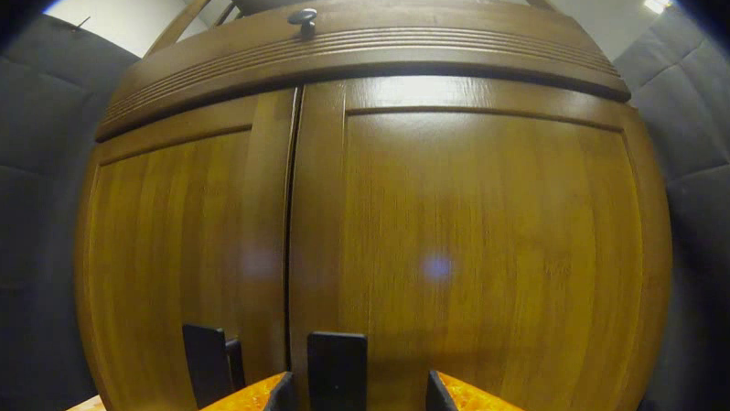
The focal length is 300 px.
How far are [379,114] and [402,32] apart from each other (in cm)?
10.3

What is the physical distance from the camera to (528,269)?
146 millimetres

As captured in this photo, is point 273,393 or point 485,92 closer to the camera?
point 273,393

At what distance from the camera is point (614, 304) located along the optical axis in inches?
5.06

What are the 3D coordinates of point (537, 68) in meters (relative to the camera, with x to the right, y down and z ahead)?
(0.130, -0.128, 0.177)

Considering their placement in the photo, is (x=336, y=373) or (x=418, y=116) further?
(x=418, y=116)

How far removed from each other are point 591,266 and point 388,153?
150 mm

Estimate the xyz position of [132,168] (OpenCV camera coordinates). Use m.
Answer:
(-0.216, -0.051, 0.212)

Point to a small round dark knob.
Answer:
[303,17]

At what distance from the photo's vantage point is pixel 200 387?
0.422 feet

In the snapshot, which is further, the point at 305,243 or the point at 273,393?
the point at 305,243

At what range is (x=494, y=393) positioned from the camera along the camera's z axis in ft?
0.425

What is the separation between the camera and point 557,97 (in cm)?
17.0

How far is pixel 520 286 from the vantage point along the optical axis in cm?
14.4

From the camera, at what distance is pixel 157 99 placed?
0.225 m

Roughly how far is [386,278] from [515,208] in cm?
8.9

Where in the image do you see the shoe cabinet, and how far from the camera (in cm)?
(370,264), 16.2 cm

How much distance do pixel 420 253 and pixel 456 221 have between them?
0.093 ft

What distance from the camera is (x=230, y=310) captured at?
169 millimetres
